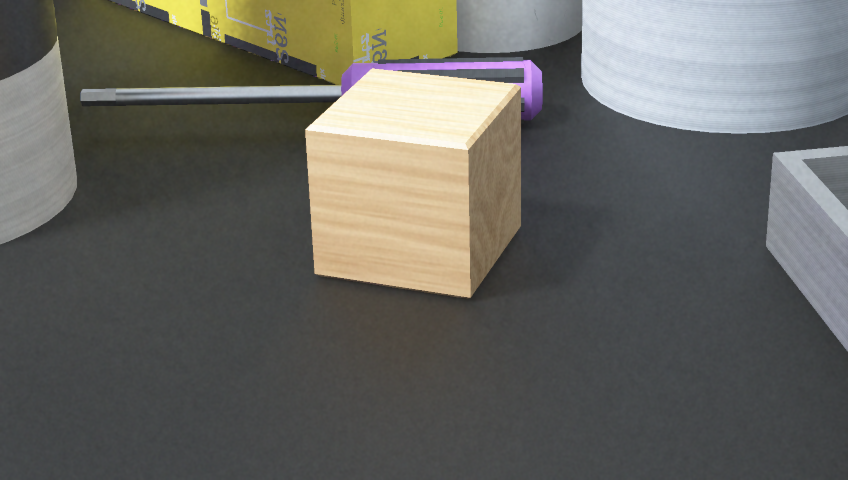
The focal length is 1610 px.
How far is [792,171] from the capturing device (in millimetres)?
356

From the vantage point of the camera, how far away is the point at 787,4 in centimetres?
41.9

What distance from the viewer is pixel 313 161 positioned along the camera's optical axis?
354 millimetres

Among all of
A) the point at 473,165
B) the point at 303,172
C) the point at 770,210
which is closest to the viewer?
the point at 473,165

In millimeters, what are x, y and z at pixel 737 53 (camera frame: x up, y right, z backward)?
(49, 83, -425)

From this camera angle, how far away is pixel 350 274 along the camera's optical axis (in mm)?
364

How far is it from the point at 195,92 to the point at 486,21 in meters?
0.10

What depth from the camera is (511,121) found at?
0.37 metres

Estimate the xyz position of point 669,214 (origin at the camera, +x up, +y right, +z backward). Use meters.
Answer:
(0.006, 0.060, -0.392)

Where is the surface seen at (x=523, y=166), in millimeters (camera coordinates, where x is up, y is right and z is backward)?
(19, 26, -420)

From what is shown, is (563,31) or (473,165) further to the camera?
(563,31)

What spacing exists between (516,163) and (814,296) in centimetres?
7.5

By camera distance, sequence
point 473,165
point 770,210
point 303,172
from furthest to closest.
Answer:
point 303,172
point 770,210
point 473,165

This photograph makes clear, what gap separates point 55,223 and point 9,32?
0.05 meters

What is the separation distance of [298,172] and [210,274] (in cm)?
5.8

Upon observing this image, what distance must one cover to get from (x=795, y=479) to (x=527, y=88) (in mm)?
170

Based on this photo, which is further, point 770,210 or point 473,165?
point 770,210

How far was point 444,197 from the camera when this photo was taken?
0.35 meters

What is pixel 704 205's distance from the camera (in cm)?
39.6

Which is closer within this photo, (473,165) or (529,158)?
(473,165)

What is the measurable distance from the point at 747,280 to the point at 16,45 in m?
0.18

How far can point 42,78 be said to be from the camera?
387mm

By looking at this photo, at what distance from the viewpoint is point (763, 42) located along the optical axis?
423 millimetres
